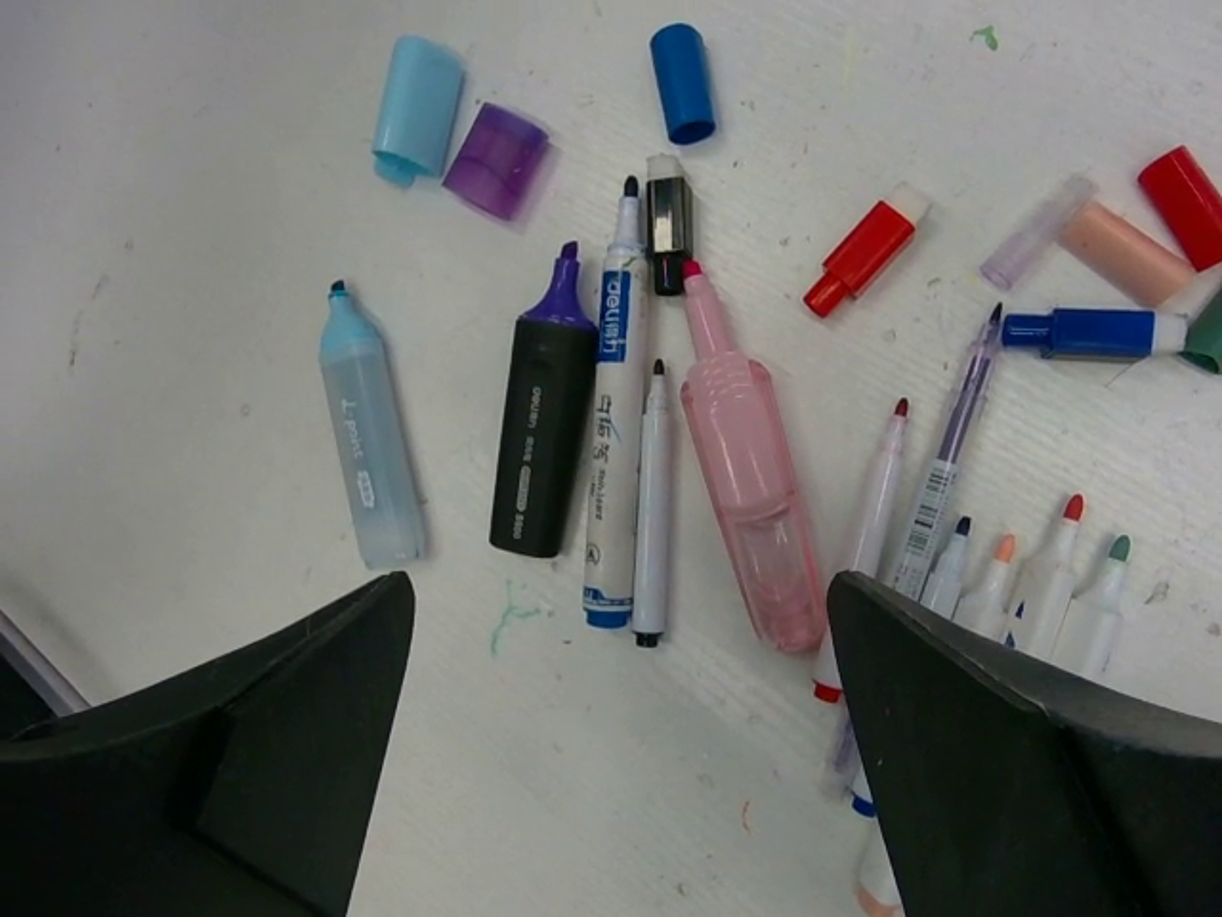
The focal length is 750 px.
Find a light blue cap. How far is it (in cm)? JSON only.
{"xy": [426, 75], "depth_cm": 24.4}
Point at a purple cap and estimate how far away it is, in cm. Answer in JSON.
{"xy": [503, 151], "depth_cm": 23.9}
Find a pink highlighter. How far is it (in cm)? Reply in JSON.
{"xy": [732, 411], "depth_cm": 21.5}
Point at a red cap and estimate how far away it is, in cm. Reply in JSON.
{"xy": [1177, 186], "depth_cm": 18.8}
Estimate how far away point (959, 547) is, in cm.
20.5
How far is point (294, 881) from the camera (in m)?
0.10
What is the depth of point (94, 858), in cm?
6.1
